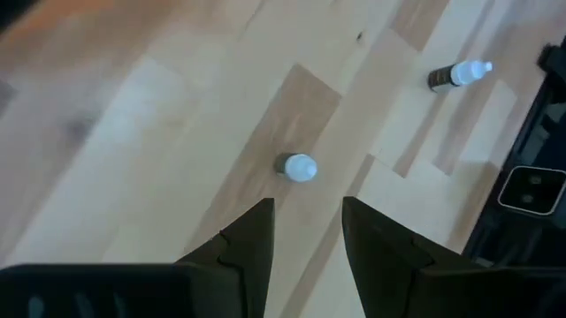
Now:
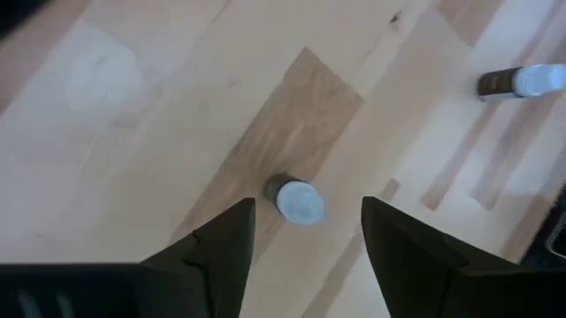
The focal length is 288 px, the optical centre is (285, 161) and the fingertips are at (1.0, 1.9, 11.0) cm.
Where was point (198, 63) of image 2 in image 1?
[223, 78]
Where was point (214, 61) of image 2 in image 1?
[234, 76]
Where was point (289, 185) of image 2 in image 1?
[292, 156]
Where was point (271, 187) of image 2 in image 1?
[279, 162]
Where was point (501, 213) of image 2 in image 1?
[459, 176]
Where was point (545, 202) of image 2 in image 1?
[494, 167]
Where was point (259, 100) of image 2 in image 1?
[266, 101]
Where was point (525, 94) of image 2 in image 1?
[460, 84]
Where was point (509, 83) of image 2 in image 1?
[449, 77]
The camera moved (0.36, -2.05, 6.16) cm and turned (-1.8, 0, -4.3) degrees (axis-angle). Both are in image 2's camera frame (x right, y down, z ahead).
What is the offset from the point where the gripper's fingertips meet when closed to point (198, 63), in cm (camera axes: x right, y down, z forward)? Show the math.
Match in image 1: (223, 78)
Lens distortion: small
Corrected for the turn = (223, 78) rotated by (1.8, 0, 4.3) degrees = (229, 64)
Parallax in x = 229 − 198 = 31 px
Pixels from centre = 229 − 285 = -56 px
Depth = (focal length × move right − pixels from centre × move ahead) / parallax = (288 × 0.36 − (-56) × 6.16) / 31 = (103.68 − (-344.96)) / 31 = 448.64 / 31 = 14.5 cm
Right of the camera = (x − centre x) × depth / focal length = (198 − 285) × 14.5 / 288 = -4.4 cm
Down from the camera = (y − centre y) × depth / focal length = (63 − 161) × 14.5 / 288 = -4.9 cm
From the fingertips = (right, down, depth) − fingertips = (-4.4, -4.9, 14.5) − (1.0, 1.9, 11.0) = (-5.4, -6.8, 3.5) cm
Is that point where the fingertips would close? no
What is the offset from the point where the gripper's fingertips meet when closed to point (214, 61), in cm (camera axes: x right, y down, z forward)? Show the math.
Match in image 1: (234, 76)
Lens distortion: small
Corrected for the turn = (234, 76) rotated by (1.8, 0, 4.3) degrees = (240, 62)
Parallax in x = 240 − 214 = 26 px
Pixels from centre = 240 − 285 = -45 px
Depth = (focal length × move right − pixels from centre × move ahead) / parallax = (288 × 0.36 − (-45) × 6.16) / 26 = (103.68 − (-277.2)) / 26 = 380.88 / 26 = 14.6 cm
Right of the camera = (x − centre x) × depth / focal length = (214 − 285) × 14.6 / 288 = -3.6 cm
Down from the camera = (y − centre y) × depth / focal length = (61 − 161) × 14.6 / 288 = -5.1 cm
From the fingertips = (right, down, depth) − fingertips = (-3.6, -5.1, 14.6) − (1.0, 1.9, 11.0) = (-4.6, -7.0, 3.6) cm
Is that point where the fingertips would close? no
